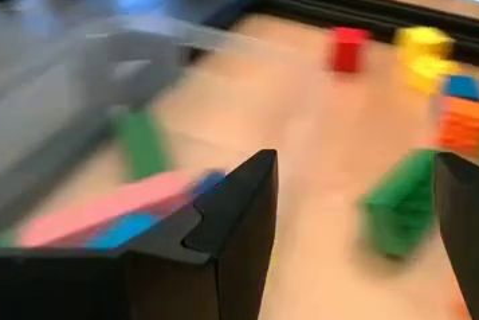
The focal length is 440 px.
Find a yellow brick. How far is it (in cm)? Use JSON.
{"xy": [430, 69], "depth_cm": 37.8}
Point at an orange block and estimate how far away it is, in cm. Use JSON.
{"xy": [466, 113], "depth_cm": 30.8}
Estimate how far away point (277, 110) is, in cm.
33.8
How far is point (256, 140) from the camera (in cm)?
30.6
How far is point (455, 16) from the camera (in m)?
0.489
